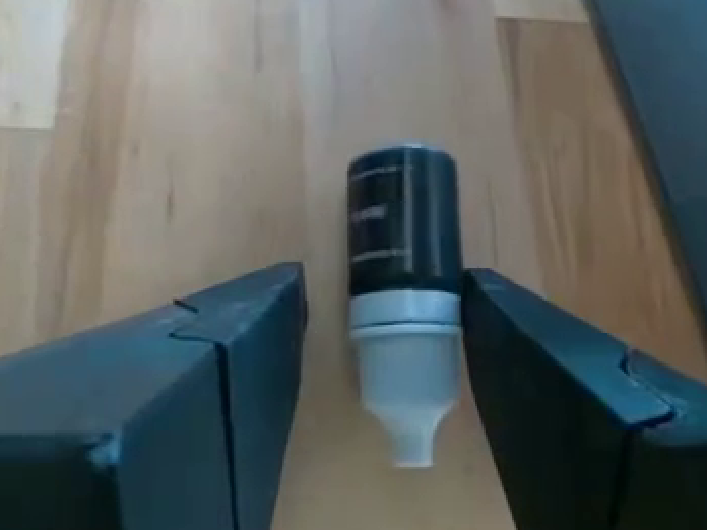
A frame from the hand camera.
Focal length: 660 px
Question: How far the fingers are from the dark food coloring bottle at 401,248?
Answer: I'd put it at 1.1 cm.

